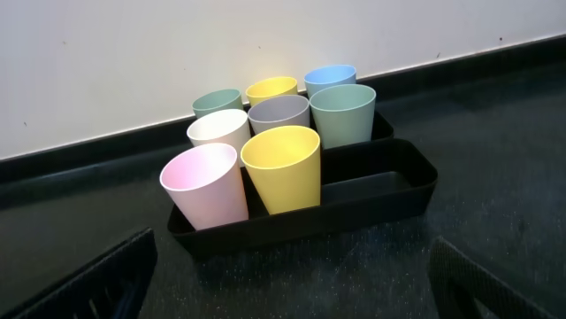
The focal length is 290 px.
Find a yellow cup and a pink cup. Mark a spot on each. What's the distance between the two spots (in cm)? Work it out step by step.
Yellow cup: at (279, 154), depth: about 31.0 cm
Pink cup: at (201, 175), depth: about 30.3 cm
Difference in the image plane: about 8.6 cm
Depth difference = 31.0 - 30.3 = 0.7 cm
Total distance = sqrt(difference in the image plane^2 + depth difference^2) = sqrt(8.6^2 + 0.7^2) = 8.6 cm
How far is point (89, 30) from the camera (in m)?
0.45
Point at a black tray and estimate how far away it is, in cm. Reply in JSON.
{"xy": [378, 176], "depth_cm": 33.9}
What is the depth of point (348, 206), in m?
0.26
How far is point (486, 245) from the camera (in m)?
0.24
